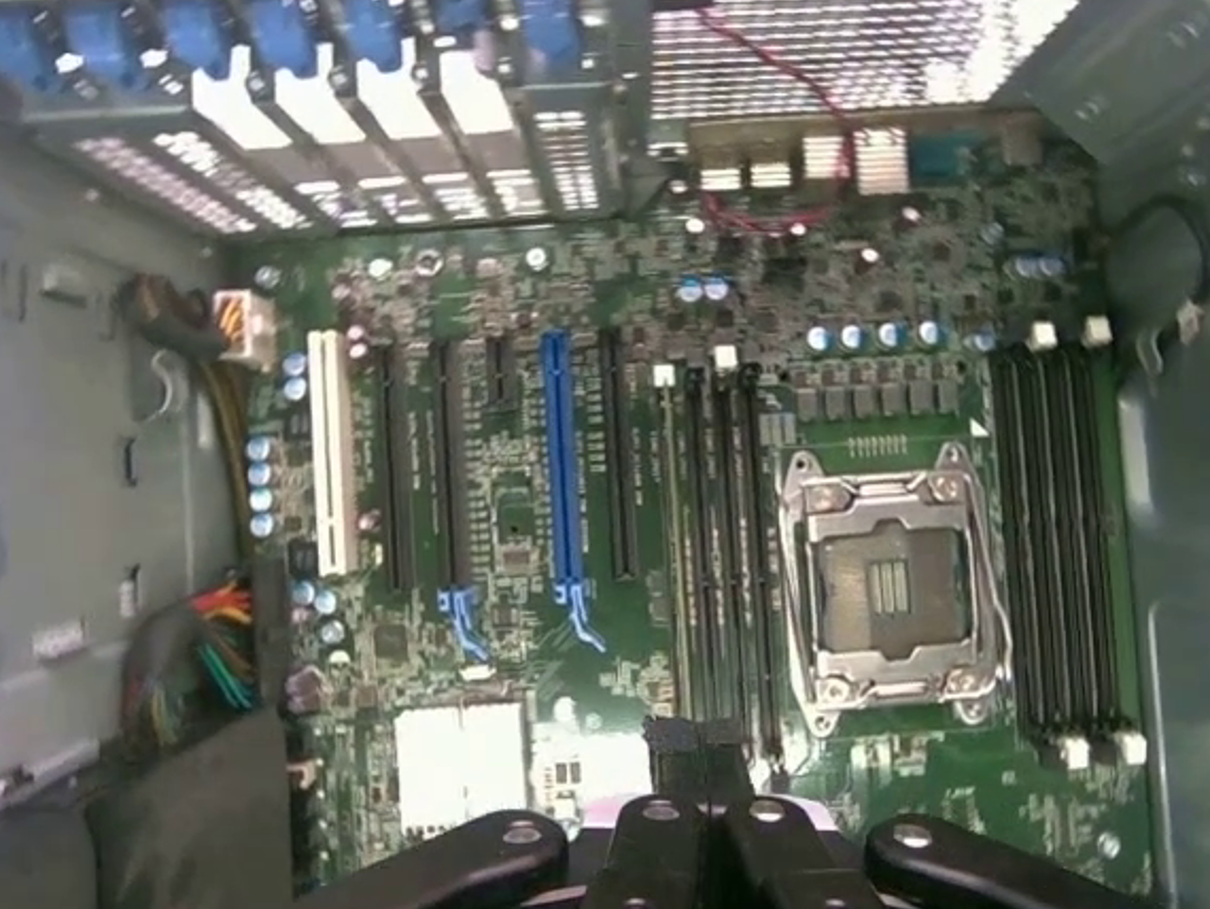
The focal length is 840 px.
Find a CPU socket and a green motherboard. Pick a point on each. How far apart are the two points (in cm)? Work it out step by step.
CPU socket: at (894, 612), depth ~ 30.3 cm
Green motherboard: at (586, 404), depth ~ 30.8 cm
Difference in the image plane ~ 13.5 cm
Depth difference = 30.8 - 30.3 = 0.5 cm
Total distance = sqrt(difference in the image plane**2 + depth difference**2) = sqrt(13.5**2 + 0.5**2) = 13.5 cm
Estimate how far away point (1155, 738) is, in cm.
29.9
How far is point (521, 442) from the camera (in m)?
0.31
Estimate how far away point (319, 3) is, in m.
0.19
